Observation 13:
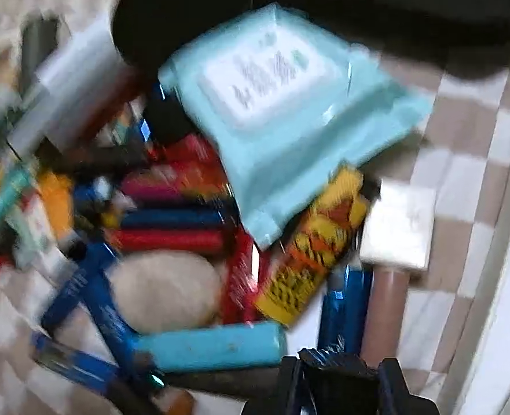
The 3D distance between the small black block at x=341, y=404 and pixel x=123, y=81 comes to 25.2 cm.
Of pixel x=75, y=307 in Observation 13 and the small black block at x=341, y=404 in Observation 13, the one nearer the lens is the small black block at x=341, y=404 in Observation 13.
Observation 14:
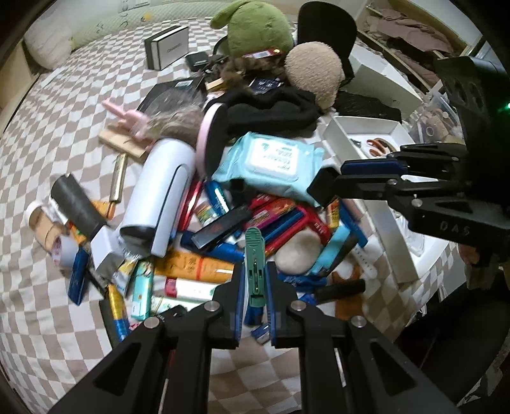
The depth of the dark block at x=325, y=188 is 14.3 cm.
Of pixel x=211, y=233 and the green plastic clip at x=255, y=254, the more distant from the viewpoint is pixel x=211, y=233.
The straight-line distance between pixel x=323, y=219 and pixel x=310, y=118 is 17.8 cm.
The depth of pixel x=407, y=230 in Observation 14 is 28.6 cm.
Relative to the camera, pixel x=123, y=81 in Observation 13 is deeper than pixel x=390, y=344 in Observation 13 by 11.3 cm.
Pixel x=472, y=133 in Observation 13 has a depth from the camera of 16.5 cm.
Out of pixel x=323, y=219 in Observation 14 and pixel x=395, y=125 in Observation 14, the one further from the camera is pixel x=395, y=125 in Observation 14.
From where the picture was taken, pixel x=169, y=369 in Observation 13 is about 16.0 cm away.
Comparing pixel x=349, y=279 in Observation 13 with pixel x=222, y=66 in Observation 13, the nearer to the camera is pixel x=349, y=279 in Observation 13.
